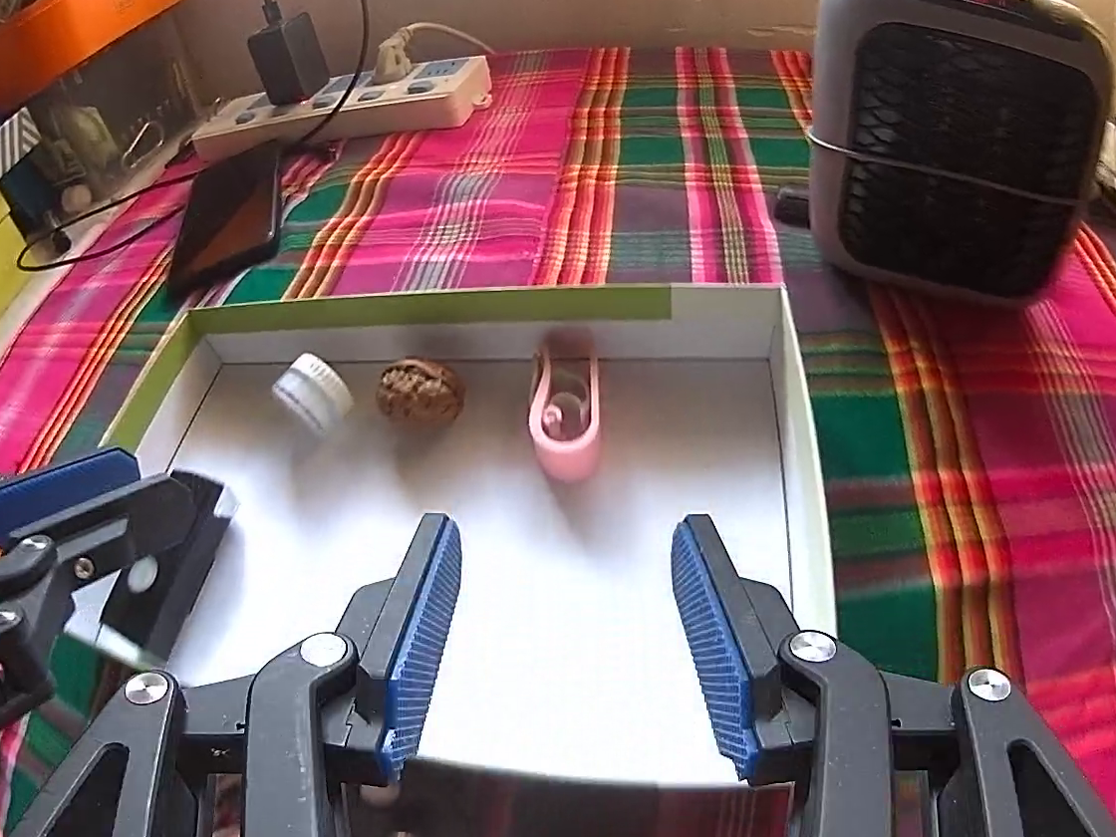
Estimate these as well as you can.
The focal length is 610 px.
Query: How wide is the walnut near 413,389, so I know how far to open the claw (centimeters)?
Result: approximately 2.9 centimeters
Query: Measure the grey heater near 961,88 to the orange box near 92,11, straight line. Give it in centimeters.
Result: approximately 61.2 centimeters
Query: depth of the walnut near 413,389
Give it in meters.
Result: approximately 0.197 meters
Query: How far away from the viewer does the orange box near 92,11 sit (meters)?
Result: approximately 0.342 meters
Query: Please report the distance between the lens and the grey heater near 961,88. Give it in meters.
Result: approximately 0.156 meters
